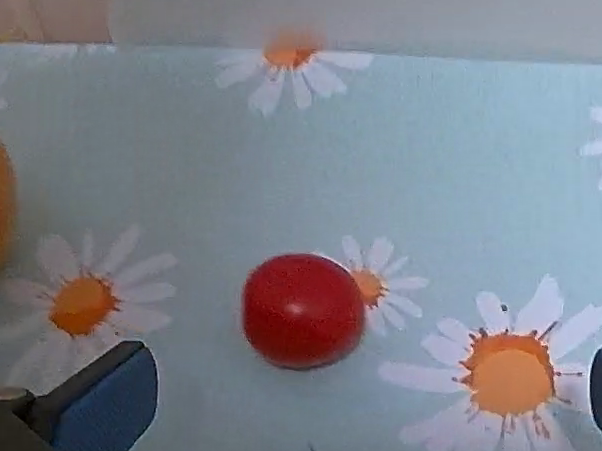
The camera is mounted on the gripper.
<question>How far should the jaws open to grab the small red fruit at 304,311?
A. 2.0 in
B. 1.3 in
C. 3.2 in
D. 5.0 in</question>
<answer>B. 1.3 in</answer>
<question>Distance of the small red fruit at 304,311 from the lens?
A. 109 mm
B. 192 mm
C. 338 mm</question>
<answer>B. 192 mm</answer>
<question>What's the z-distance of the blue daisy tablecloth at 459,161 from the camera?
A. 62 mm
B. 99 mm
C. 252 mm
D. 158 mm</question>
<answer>C. 252 mm</answer>
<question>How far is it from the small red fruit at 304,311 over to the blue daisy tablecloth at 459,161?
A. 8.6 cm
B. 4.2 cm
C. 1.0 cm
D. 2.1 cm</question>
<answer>A. 8.6 cm</answer>
